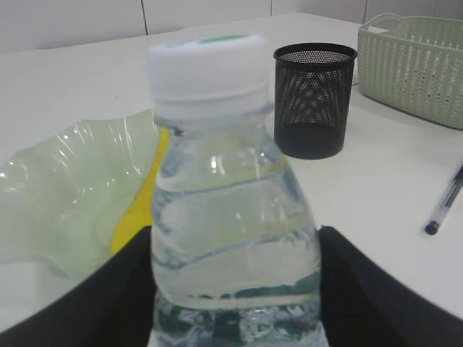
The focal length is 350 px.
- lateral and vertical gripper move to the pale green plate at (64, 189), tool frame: 15 cm to the left and 6 cm down.
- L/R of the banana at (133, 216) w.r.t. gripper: Left.
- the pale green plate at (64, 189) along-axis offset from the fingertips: 18 cm.
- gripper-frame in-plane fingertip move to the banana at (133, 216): 7 cm to the left and 5 cm down.
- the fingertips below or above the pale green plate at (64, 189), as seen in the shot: Below.
